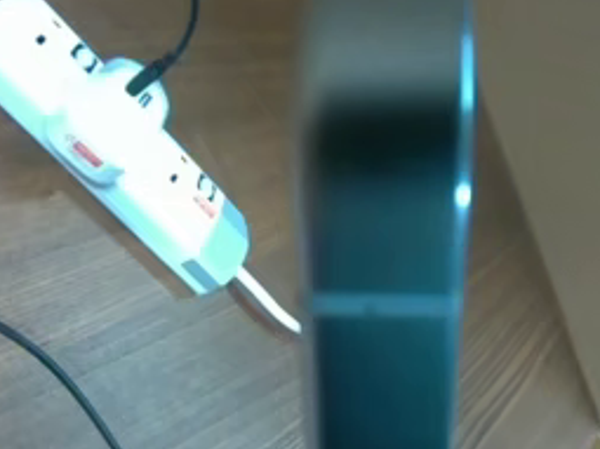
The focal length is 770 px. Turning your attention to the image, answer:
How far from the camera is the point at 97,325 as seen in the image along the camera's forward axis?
1.499 ft

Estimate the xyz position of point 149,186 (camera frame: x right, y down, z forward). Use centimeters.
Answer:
(-9.0, -2.2, 48.3)

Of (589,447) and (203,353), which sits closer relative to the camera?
(203,353)

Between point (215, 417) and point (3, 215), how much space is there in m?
0.177

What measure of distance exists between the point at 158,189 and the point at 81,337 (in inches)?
4.03

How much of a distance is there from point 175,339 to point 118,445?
79 mm

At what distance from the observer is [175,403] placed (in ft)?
1.565

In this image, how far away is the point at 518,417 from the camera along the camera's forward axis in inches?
30.67

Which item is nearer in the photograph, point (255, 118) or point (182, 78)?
point (182, 78)

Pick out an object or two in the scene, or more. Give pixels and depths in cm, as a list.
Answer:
- socket (102, 130): 43.3 cm

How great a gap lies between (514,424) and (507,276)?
0.170 m

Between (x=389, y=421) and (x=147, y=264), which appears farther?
(x=147, y=264)

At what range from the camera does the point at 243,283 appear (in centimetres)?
54.5

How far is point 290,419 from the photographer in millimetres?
544

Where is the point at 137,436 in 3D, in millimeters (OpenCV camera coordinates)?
(-94, 124, 451)

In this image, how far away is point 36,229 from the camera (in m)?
0.448

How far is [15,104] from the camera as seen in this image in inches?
17.64

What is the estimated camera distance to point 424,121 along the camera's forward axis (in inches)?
1.83
